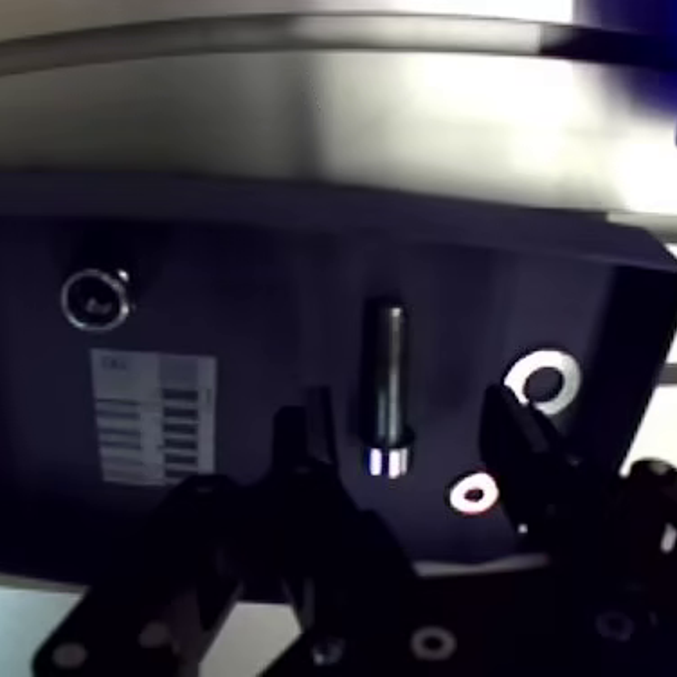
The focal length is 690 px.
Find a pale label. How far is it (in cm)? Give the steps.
Position in the image: (152, 418)
Opposite edges: (96, 417), (215, 420)
Apparent size = √((215 − 96)² + (420 − 417)²) = 119 px
Actual size ≈ 3.6 cm
Depth = focal length × actual size ÷ apparent size = 690 × 3.6 ÷ 119 = 20.9 cm
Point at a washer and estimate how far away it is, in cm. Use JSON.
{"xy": [542, 380], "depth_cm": 19.2}
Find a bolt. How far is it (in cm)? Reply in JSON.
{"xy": [386, 379], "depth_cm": 18.1}
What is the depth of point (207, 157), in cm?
16.8
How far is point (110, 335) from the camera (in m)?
0.19
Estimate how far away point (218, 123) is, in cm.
16.3
